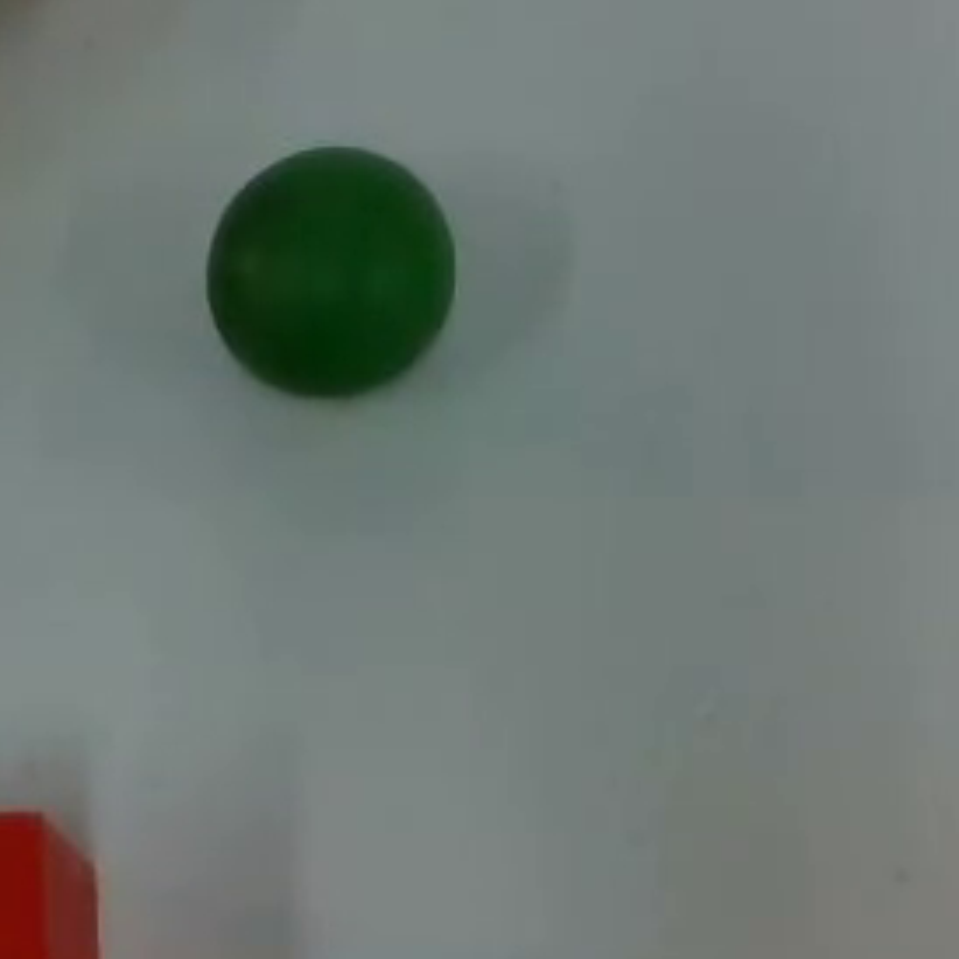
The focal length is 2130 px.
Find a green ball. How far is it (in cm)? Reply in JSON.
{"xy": [337, 257], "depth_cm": 35.9}
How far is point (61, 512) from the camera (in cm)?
39.1
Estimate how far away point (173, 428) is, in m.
0.394
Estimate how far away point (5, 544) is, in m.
0.390
